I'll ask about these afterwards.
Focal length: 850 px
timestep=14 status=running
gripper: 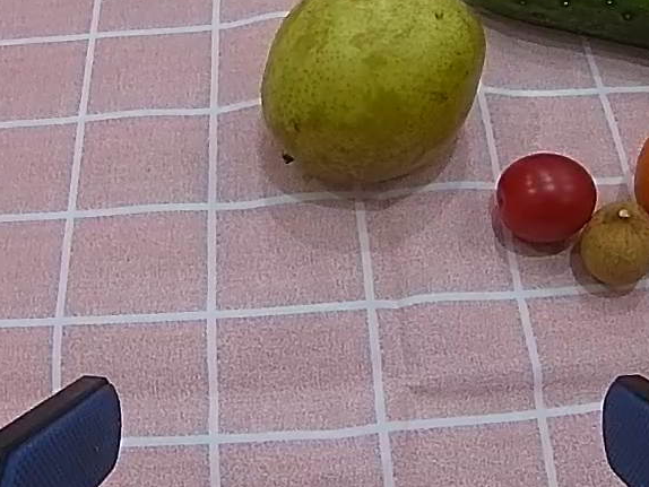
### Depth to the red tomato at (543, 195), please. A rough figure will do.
The camera sees the red tomato at (543, 195) at a depth of 250 mm.

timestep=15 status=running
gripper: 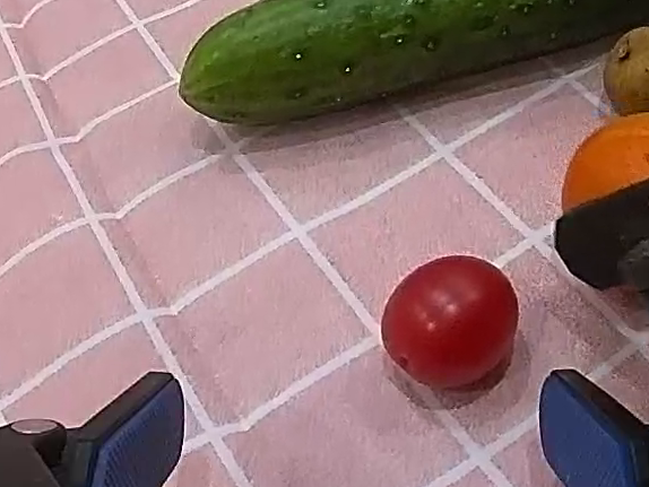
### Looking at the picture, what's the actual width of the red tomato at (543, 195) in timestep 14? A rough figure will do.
To fit around the red tomato at (543, 195) in timestep 14, the fingers should spread 32 mm.

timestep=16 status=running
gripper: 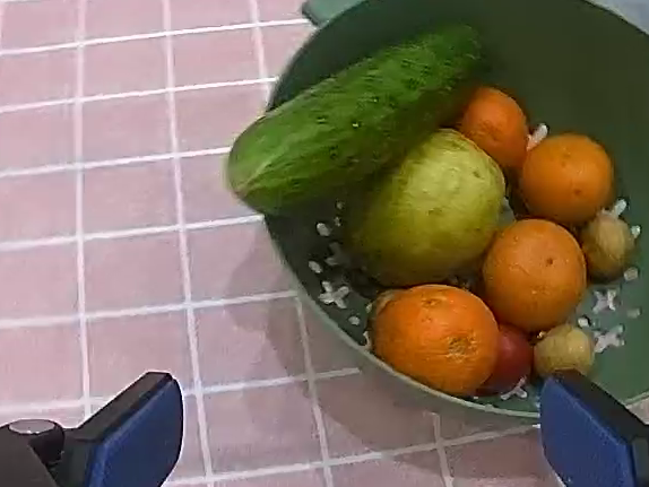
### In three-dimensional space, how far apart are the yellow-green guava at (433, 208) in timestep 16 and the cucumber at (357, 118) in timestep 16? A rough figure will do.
Going straight from the yellow-green guava at (433, 208) in timestep 16 to the cucumber at (357, 118) in timestep 16 covers 53 mm.

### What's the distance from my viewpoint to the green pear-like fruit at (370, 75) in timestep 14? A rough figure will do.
By my estimate, the green pear-like fruit at (370, 75) in timestep 14 is 230 mm from the camera.

